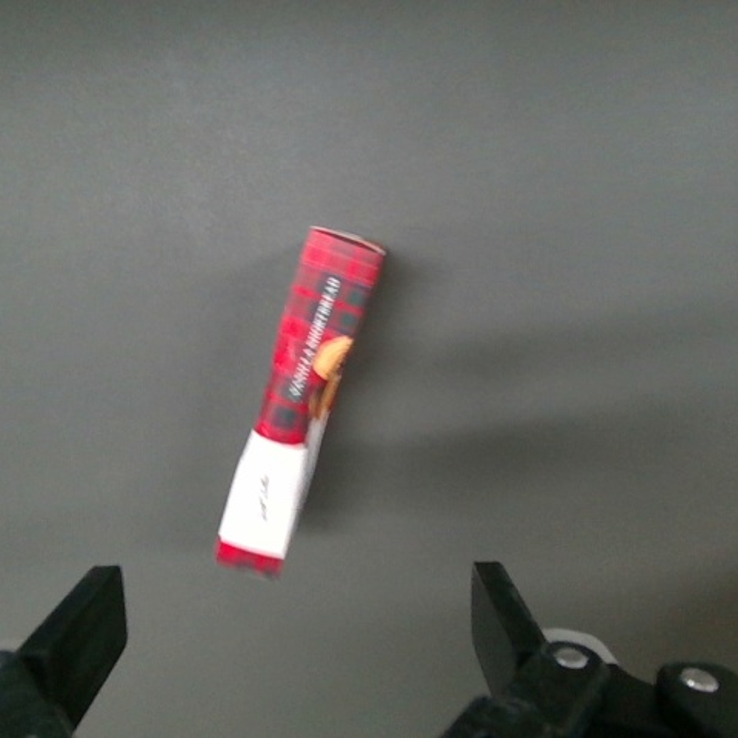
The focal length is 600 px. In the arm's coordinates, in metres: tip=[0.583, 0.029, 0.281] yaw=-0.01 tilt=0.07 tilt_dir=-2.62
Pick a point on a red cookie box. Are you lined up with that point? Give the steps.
Red cookie box: pixel (312, 369)
Spot straight below the gripper: (341, 372)
Error right in the picture ≈ -0.010 m
Error up in the picture ≈ 0.022 m
Picture right, in the arm's axes = (cos(yaw), sin(yaw)) = (cos(-0.01), sin(-0.01)) = (1.000, -0.010)
Picture up, in the arm's axes = (-sin(yaw), cos(yaw)) = (0.010, 1.000)
Move = error right × picture right + error up × picture up = -0.010 × (1.000, -0.010) + 0.022 × (0.010, 1.000) = (-0.010, 0.022) m
Target = tip + move = (0.583, 0.029) + (-0.010, 0.022) = (0.573, 0.051) m
Distance to move = √((-0.010)² + 0.022²) = 0.024 m
Lined up (within 0.02 m)? 0.024 ≥ 0.02, so no
